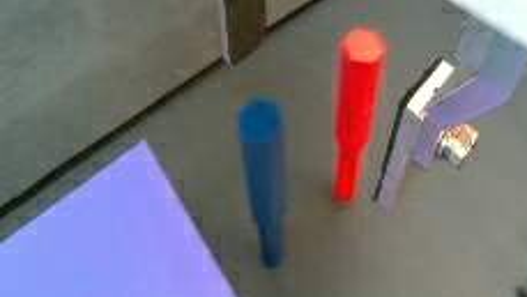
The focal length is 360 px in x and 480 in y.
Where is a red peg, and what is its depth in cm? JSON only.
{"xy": [362, 54], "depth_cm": 18.6}
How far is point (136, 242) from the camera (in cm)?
19.2
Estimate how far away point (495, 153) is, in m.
0.28
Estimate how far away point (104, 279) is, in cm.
18.3
